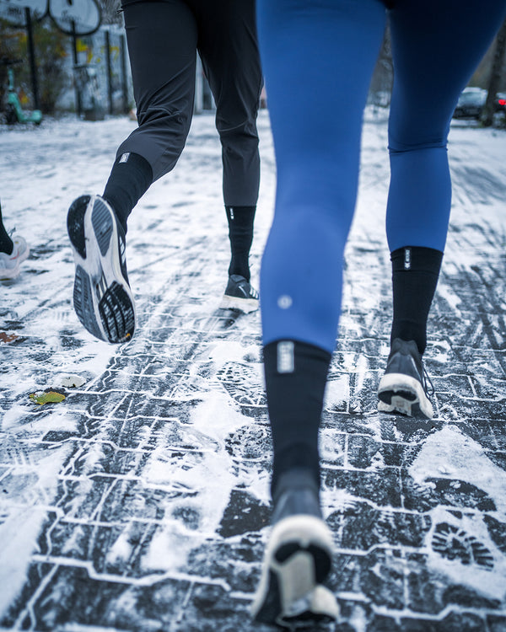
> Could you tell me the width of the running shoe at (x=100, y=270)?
0.09 metres
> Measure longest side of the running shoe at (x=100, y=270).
0.26 metres
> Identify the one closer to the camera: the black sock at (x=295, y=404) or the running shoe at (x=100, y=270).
the black sock
